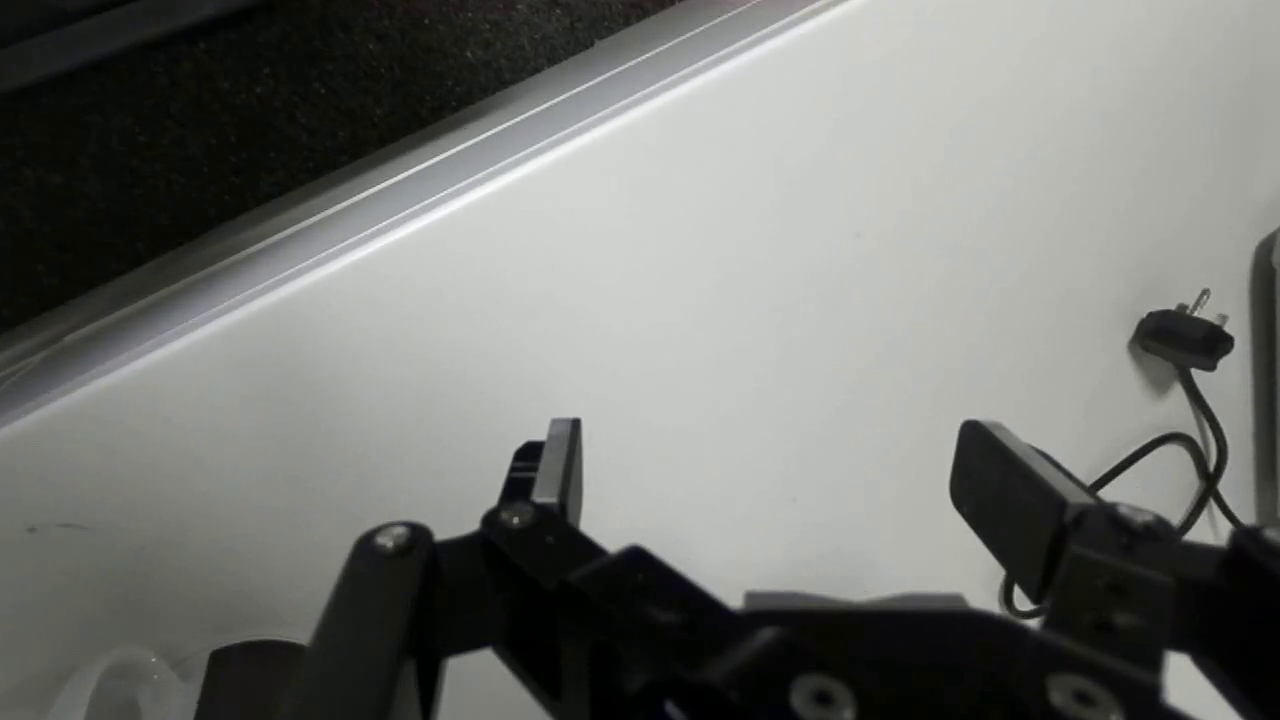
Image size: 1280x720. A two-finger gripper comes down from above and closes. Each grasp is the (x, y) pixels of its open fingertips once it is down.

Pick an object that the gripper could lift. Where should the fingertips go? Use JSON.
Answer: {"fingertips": [[1150, 372], [1184, 297]]}

